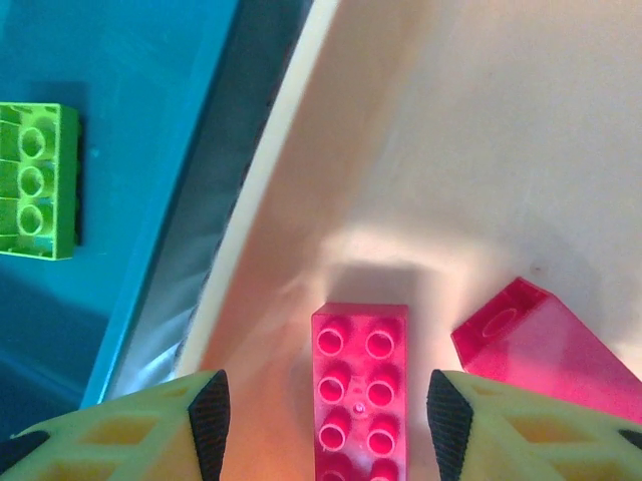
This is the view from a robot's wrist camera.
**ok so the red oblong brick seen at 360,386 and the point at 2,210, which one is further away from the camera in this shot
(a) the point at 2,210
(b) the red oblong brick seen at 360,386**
(a)

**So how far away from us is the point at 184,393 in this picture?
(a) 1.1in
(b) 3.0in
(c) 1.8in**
(b)

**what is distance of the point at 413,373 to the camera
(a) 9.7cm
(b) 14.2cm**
(b)

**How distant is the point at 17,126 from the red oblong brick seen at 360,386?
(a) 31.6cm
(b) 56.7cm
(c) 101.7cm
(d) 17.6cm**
(d)

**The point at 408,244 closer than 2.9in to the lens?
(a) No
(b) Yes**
(a)

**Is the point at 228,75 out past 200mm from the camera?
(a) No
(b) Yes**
(a)

